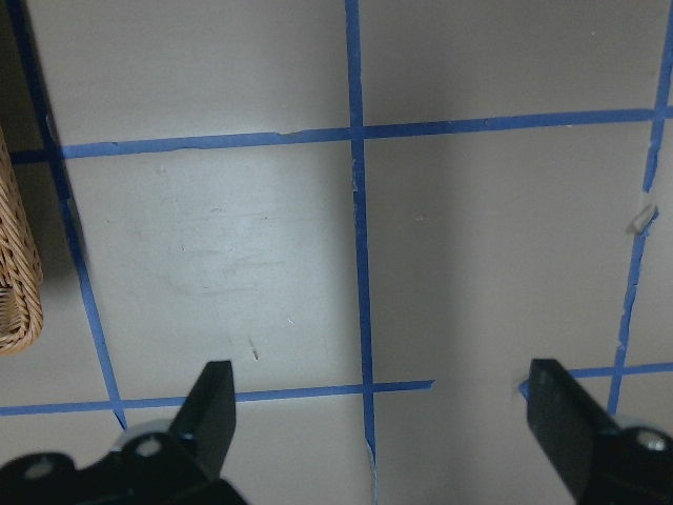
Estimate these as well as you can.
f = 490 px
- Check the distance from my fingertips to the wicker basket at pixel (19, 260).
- about 11.7 inches
